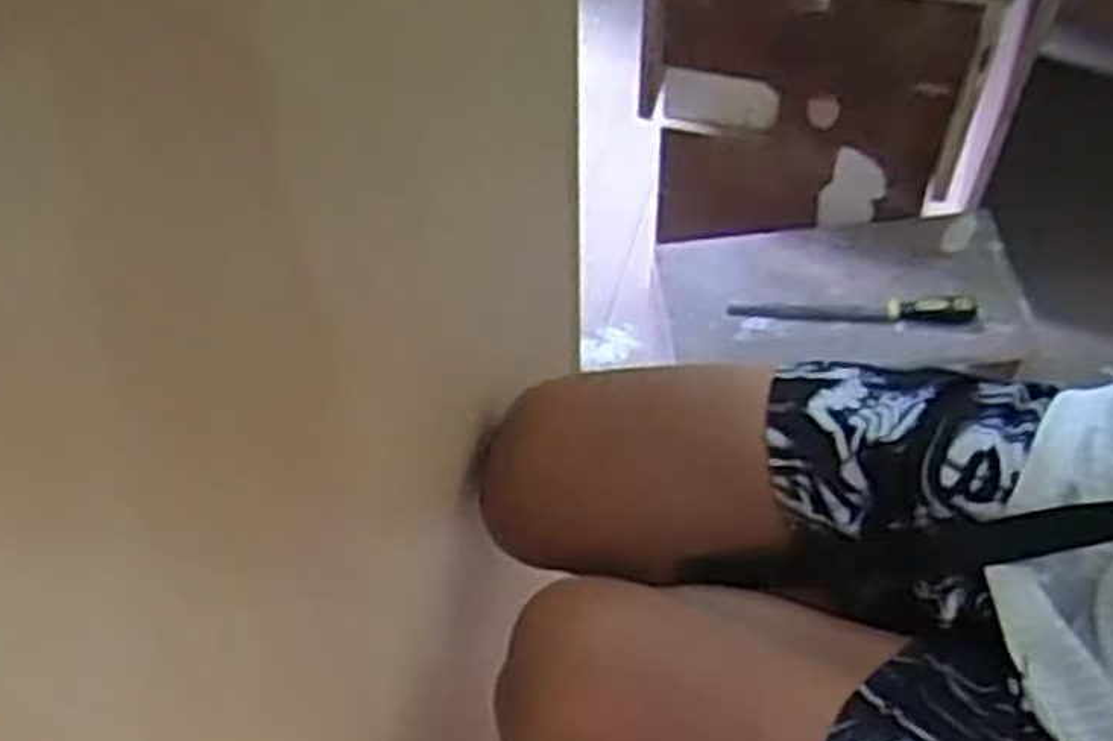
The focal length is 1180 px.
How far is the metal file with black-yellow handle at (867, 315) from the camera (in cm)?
139.7
